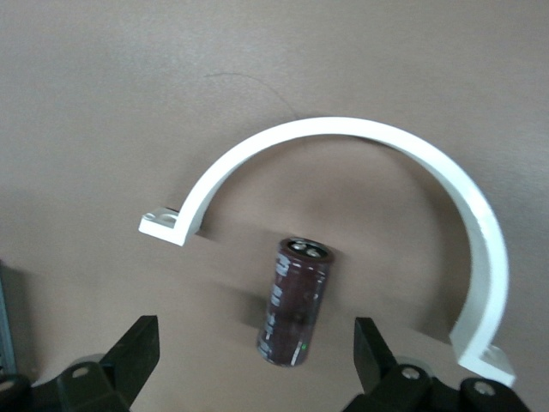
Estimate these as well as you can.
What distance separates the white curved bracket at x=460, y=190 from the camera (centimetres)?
14.1cm
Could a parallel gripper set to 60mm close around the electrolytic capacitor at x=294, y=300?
Yes
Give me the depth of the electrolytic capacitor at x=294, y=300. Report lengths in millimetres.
166mm
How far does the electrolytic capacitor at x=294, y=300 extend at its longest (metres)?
0.067m
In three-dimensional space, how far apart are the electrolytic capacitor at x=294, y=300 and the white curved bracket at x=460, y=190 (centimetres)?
9.1cm
